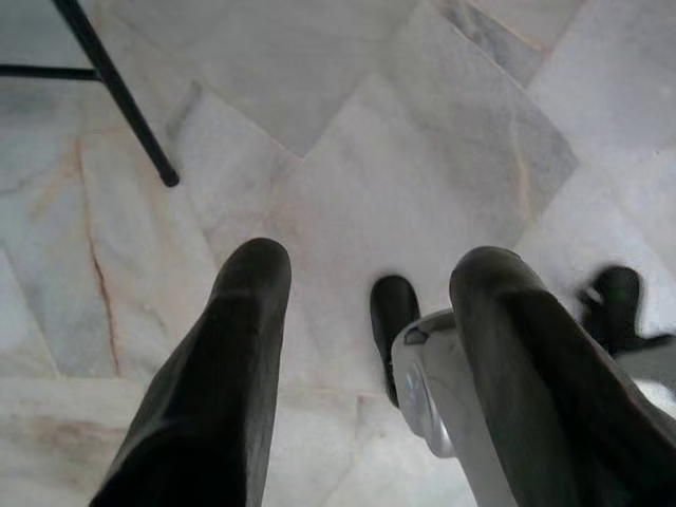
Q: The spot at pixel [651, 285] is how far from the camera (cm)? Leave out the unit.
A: 62
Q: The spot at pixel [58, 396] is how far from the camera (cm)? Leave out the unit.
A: 70
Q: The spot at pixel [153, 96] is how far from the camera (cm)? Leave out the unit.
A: 66
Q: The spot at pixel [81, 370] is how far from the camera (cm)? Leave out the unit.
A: 69
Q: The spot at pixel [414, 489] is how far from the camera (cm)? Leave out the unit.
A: 66
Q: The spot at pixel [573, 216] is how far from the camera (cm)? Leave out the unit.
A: 63
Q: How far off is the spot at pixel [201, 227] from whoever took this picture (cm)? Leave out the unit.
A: 67
